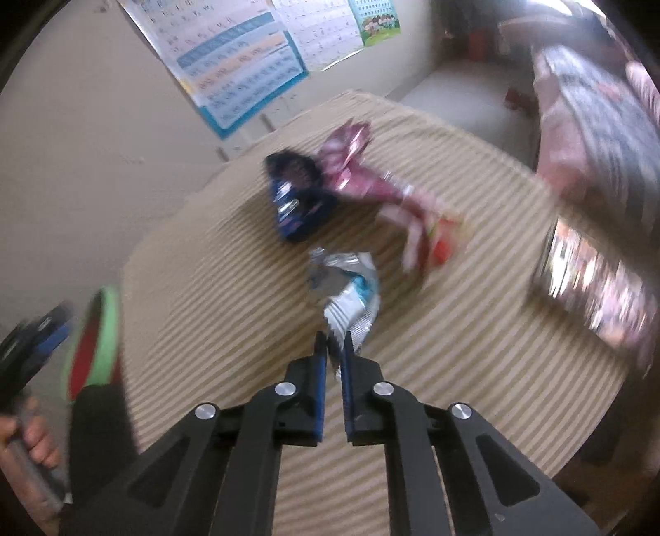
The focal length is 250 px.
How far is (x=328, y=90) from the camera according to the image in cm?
75.9

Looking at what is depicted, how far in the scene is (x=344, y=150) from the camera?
0.750 feet

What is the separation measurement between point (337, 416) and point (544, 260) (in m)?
0.196

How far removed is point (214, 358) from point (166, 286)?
0.142 metres

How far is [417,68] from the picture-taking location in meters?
1.066

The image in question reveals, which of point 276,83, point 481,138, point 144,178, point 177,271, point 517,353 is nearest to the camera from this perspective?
point 517,353

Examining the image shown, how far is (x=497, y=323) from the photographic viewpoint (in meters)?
0.147

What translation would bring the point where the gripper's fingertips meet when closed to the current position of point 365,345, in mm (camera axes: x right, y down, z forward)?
(24, 11, 45)

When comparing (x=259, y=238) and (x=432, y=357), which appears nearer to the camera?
(x=432, y=357)

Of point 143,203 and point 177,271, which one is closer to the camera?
point 177,271

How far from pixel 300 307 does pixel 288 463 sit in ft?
0.412

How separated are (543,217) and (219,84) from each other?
748 mm

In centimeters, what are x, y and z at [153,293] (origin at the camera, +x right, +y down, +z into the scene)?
(-24.0, 2.1, 28.5)

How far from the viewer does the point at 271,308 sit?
0.701 feet

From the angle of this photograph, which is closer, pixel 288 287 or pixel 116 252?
pixel 288 287

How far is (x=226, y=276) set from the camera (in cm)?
24.9

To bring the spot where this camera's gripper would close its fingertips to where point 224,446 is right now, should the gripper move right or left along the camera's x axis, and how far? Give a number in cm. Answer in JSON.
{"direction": "left", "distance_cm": 3.4}

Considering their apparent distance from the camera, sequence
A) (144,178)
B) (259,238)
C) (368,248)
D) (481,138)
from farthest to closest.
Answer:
(481,138) > (144,178) > (259,238) > (368,248)

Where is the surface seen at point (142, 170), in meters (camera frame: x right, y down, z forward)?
(-0.460, -0.265, 0.456)

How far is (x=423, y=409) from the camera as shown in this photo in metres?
0.067

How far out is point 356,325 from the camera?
127 millimetres

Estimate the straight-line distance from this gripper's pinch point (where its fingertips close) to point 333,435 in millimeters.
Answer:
75

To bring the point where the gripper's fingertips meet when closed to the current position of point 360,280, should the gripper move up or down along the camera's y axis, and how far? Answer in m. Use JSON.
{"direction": "up", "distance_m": 0.035}

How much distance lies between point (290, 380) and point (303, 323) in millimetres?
113

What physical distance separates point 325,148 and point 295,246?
0.105 metres

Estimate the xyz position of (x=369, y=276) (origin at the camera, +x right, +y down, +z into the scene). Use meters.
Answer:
(0.022, -0.001, 0.141)

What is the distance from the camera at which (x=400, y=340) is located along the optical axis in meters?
0.167
